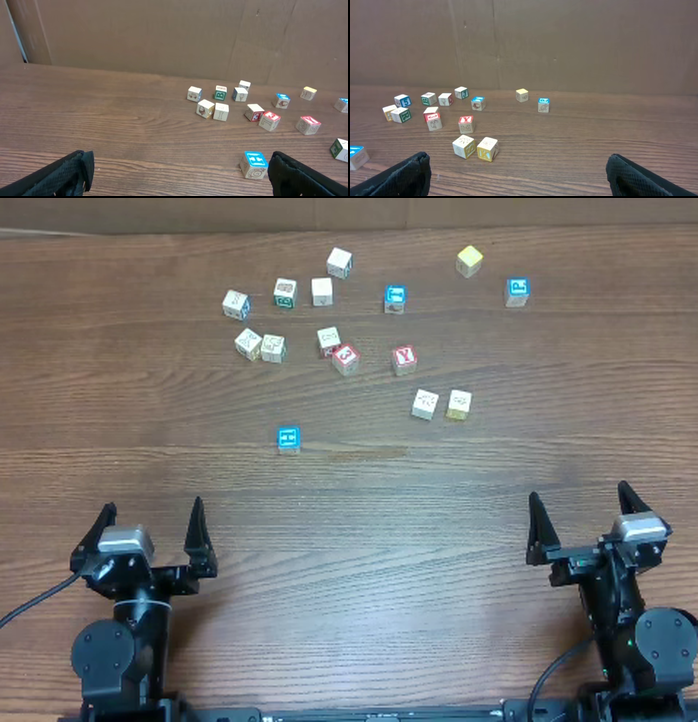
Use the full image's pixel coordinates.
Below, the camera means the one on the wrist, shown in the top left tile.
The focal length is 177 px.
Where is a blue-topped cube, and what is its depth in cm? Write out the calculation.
Position in the image: (254, 162)
Opposite edges: (253, 179), (254, 151)
Span in the image = √((254 − 253)² + (179 − 151)²) = 28 px
Actual span ≈ 4.4 cm
Depth = focal length × actual span / span in the image = 177 × 4.4 / 28 = 27.8 cm
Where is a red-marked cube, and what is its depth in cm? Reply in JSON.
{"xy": [269, 120], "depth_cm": 39.3}
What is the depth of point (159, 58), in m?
0.62
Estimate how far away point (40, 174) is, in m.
0.07
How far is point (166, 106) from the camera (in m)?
0.46
